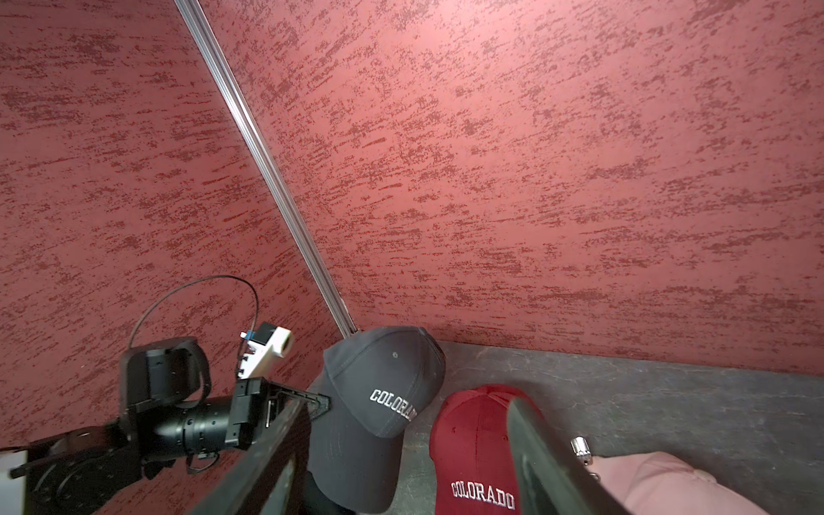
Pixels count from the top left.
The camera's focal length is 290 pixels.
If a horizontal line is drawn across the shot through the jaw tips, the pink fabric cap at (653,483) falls below it.
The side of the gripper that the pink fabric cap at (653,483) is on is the right.
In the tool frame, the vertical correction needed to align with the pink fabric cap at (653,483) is 24 centimetres down.
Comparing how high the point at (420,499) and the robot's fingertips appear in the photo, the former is lower.
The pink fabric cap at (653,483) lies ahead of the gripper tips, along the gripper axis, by 10 centimetres.
